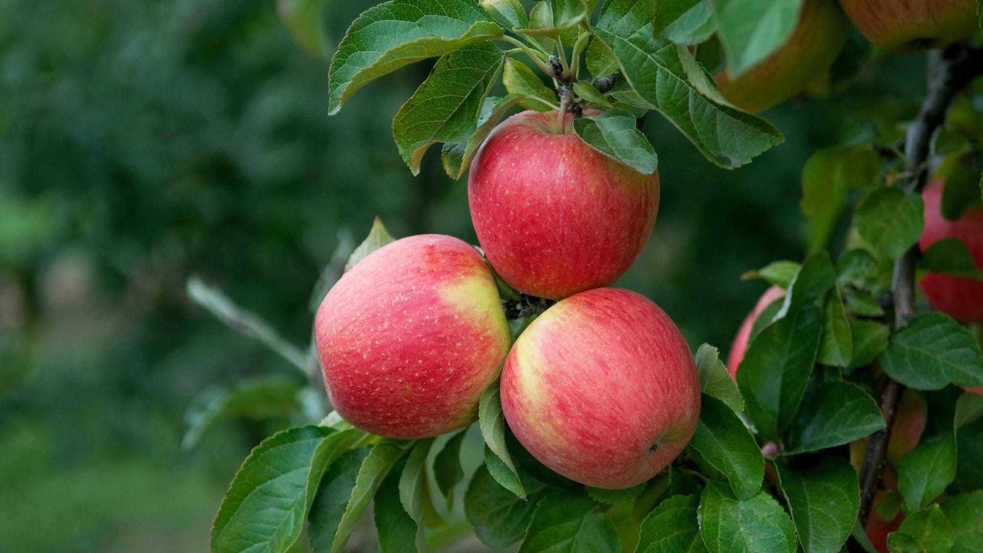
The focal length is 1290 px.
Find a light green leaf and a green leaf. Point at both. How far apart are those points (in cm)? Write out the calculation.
Light green leaf: pixel (446, 101), depth: about 47.6 cm
Green leaf: pixel (780, 369), depth: about 53.0 cm
Difference in the image plane: about 16.9 cm
Depth difference = 53.0 - 47.6 = 5.4 cm
Straight-line distance = sqrt(difference in the image plane^2 + depth difference^2) = sqrt(16.9^2 + 5.4^2) = 17.7 cm
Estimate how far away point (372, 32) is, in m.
0.469
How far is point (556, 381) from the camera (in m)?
0.453
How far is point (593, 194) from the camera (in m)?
0.461
